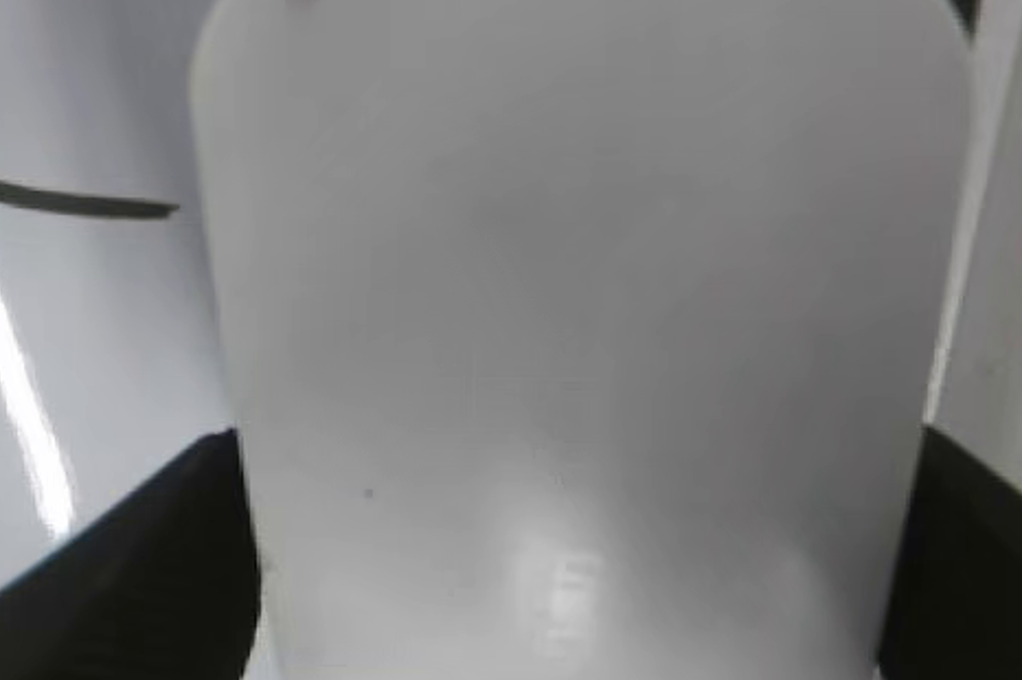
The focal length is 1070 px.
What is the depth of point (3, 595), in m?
0.09
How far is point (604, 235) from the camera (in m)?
0.09
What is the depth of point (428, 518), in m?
0.10
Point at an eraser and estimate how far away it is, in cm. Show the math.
Pixel: (577, 358)
Edge pixels: (229, 369), (926, 369)
Size in the image = 926 - 229 = 697 px
Actual size ≈ 6.0 cm
Distance = focal length * actual size / size in the image = 1070 * 6.0 / 697 = 9.2 cm
